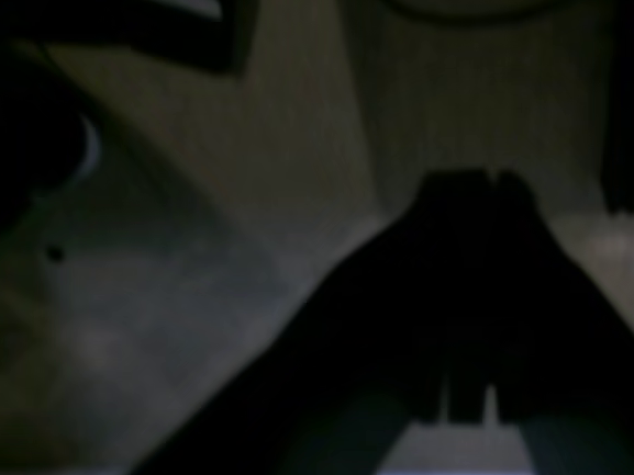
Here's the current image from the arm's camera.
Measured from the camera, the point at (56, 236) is 945 mm away.
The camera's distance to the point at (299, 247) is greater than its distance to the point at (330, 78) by 171 mm.
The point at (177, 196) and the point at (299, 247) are 168 mm apart.
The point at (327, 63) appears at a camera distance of 672 mm.
